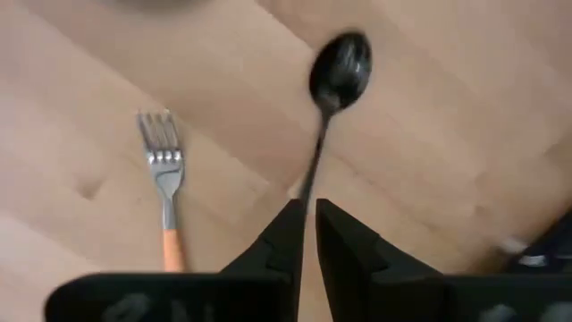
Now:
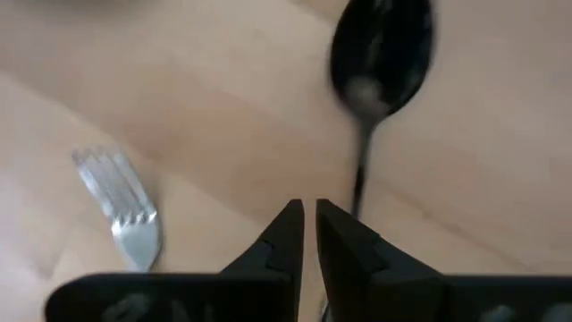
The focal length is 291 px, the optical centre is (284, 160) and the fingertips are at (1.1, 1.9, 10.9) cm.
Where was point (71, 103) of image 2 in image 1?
[132, 77]
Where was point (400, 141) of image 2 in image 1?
[346, 128]
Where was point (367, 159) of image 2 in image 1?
[324, 137]
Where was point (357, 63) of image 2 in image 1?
[326, 77]
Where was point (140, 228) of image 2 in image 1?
[169, 167]
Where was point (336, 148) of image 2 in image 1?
[306, 127]
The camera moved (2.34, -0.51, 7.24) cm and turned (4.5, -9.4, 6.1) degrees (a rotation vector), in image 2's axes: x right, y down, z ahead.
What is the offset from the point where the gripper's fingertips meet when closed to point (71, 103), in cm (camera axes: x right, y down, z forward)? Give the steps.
Same point in image 1: (132, 77)
Lens distortion: small
Corrected for the turn = (132, 77) rotated by (-4.5, 9.4, -6.1) degrees = (184, 119)
Disparity in x = 184 - 71 = 113 px
Pixels from centre = 184 - 284 = -100 px
Depth = (focal length × move right - pixels from centre × move ahead) / disparity = (291 × 2.34 - (-100) × 7.24) / 113 = (680.94 - (-724)) / 113 = 1404.94 / 113 = 12.4 cm
Right of the camera = (x - centre x) × depth / focal length = (71 - 284) × 12.4 / 291 = -9.1 cm
Down from the camera = (y - centre y) × depth / focal length = (103 - 160) × 12.4 / 291 = -2.4 cm
Offset = (right, down, depth) - fingertips = (-9.1, -2.4, 12.4) - (1.1, 1.9, 10.9) = (-10.2, -4.3, 1.5) cm
Between the fingers? no
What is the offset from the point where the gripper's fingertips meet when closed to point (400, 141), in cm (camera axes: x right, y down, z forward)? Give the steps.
Same point in image 1: (346, 128)
Lens distortion: small
Corrected for the turn = (346, 128) rotated by (-4.5, 9.4, -6.1) degrees = (395, 141)
Disparity in x = 395 - 400 = -5 px, too small to triangulate
Depth by eye ≈ 11.1 cm
Right of the camera = (x - centre x) × depth / focal length = (400 - 284) × 11.1 / 291 = 4.4 cm
Down from the camera = (y - centre y) × depth / focal length = (141 - 160) × 11.1 / 291 = -0.7 cm
Offset = (right, down, depth) - fingertips = (4.4, -0.7, 11.1) - (1.1, 1.9, 10.9) = (3.3, -2.6, 0.2) cm
Between the fingers? no
